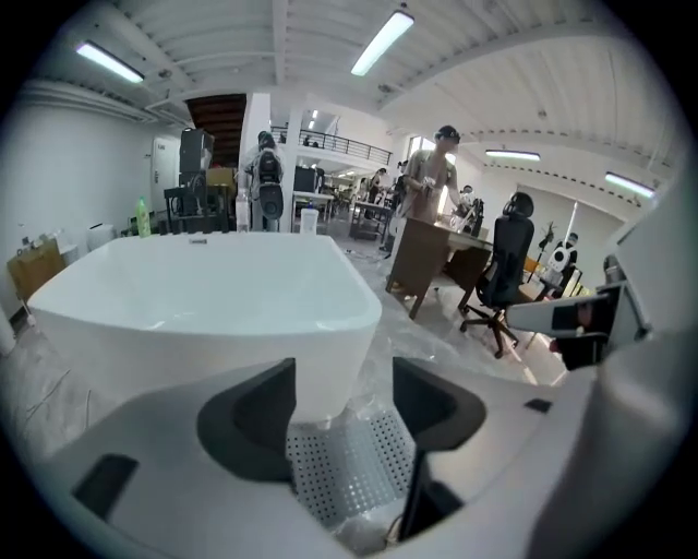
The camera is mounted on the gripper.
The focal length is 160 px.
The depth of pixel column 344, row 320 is 32.1 cm.
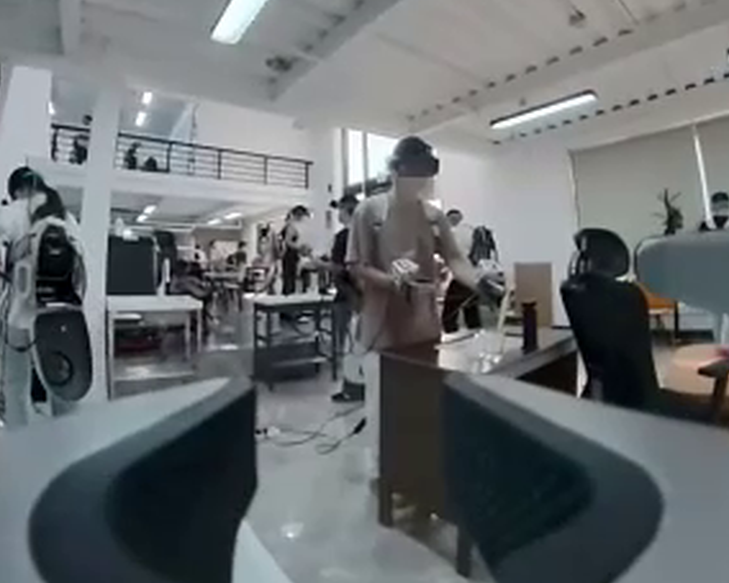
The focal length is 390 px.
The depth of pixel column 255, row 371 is 359.6 cm.
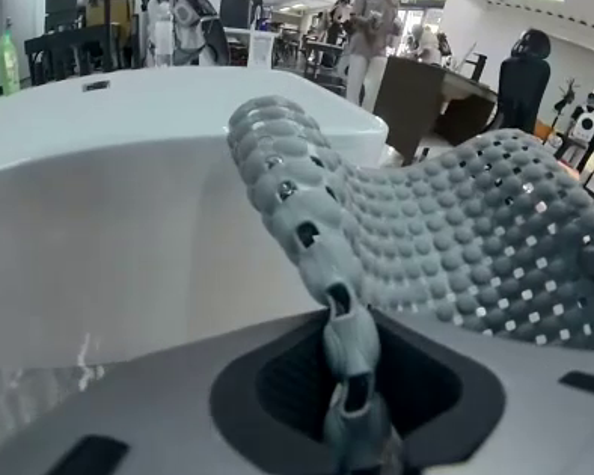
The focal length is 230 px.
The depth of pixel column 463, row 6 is 264.1 cm.
